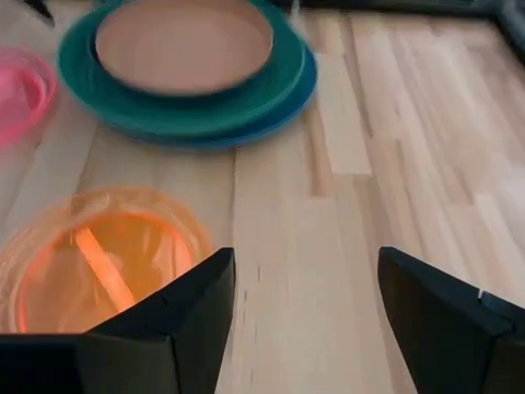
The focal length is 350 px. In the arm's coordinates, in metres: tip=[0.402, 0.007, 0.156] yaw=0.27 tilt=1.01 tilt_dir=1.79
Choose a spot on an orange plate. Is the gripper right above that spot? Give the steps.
Orange plate: at (95, 273)
Where the gripper would land: (274, 372)
Gap right in the image ≈ -0.138 m
Gap up in the image ≈ 0.065 m
Image right, in the arm's axes = (cos(yaw), sin(yaw)) = (cos(0.27), sin(0.27)) = (0.964, 0.267)
Image up, in the arm's axes = (-sin(yaw), cos(yaw)) = (-0.267, 0.964)
Move = gap right · image right + gap up · image up = -0.138 · (0.964, 0.267) + 0.065 · (-0.267, 0.964) = (-0.150, 0.026) m
Target = tip + move = (0.402, 0.007) + (-0.150, 0.026) = (0.252, 0.033) m
Length of the move = √((-0.150)² + 0.026²) = 0.152 m
Lined up (within 0.02 m)? 0.152 ≥ 0.02, so no
